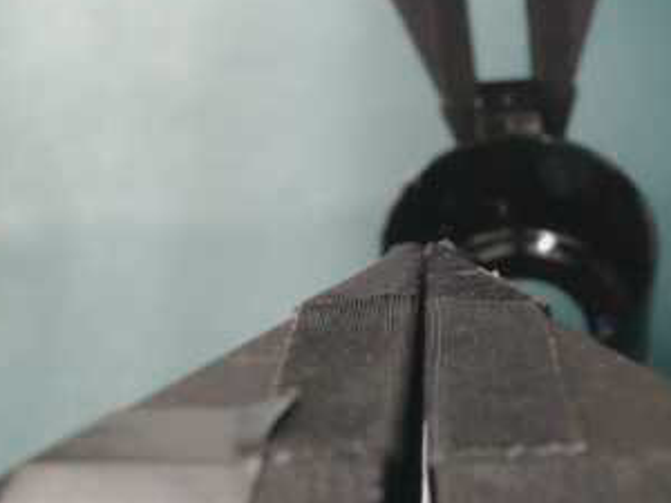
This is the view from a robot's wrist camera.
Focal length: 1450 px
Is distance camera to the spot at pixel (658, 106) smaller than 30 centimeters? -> no
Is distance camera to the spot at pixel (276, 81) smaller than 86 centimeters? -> yes
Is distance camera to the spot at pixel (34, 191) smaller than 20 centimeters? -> no
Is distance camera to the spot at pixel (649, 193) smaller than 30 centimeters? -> no
